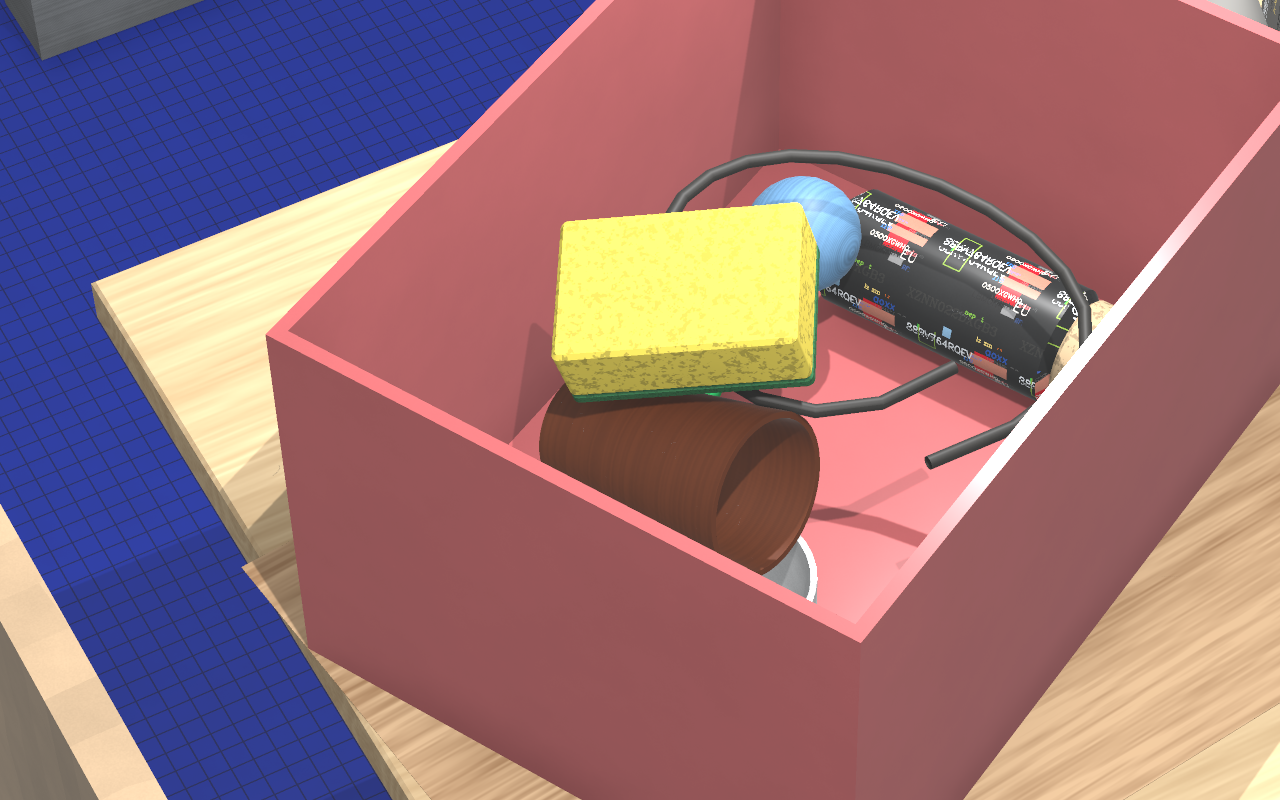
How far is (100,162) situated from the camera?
10.497ft

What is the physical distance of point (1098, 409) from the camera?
171.1cm

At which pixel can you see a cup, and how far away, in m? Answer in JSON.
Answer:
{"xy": [694, 467], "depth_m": 1.721}

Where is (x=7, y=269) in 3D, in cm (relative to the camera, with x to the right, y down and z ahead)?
(-49.9, -10.3, 312.4)

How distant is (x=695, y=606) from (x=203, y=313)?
459 millimetres

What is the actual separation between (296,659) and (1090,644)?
1118 mm

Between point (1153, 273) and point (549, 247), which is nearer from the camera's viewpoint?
point (1153, 273)

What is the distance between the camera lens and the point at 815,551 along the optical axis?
74.15 inches

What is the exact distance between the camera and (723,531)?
177.8 centimetres

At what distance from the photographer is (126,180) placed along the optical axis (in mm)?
3186

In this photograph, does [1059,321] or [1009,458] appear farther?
[1059,321]

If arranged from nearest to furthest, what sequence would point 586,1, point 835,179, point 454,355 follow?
1. point 454,355
2. point 835,179
3. point 586,1

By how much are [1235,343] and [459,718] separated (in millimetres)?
402

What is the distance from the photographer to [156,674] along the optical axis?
285.8 centimetres

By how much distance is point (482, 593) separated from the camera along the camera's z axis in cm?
172.5

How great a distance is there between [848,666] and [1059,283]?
0.38m

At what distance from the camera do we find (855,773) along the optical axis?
1641 mm

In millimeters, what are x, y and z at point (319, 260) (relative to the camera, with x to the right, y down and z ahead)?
(-163, -71, 2019)

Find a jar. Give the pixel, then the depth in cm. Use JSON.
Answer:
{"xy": [961, 296], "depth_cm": 191.6}
